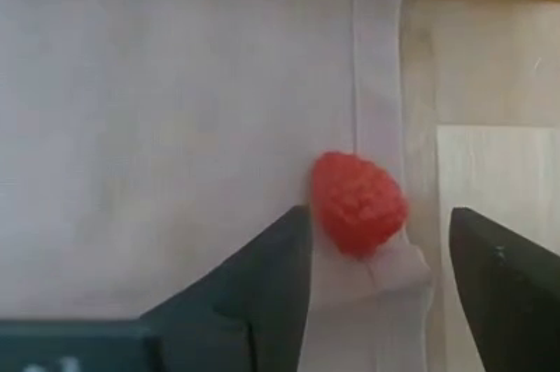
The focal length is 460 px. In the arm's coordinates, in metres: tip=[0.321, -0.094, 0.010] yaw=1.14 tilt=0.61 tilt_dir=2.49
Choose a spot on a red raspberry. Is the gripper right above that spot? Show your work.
Red raspberry: at (357, 204)
Going straight down, the gripper lands at: (368, 239)
Gap right in the image: about -0.003 m
Gap up in the image: about 0.009 m
Image right, in the arm's axes = (cos(yaw), sin(yaw)) = (cos(1.14), sin(1.14)) = (0.418, 0.909)
Image up, in the arm's axes = (-sin(yaw), cos(yaw)) = (-0.909, 0.418)
Move = gap right * image right + gap up * image up = -0.003 * (0.418, 0.909) + 0.009 * (-0.909, 0.418) = (-0.009, 0.001) m
Target = tip + move = (0.321, -0.094) + (-0.009, 0.001) = (0.312, -0.093) m
Distance to move = sqrt((-0.009)^2 + 0.001^2) = 0.009 m
Lined up (within 0.02 m)? 0.009 < 0.02, so yes
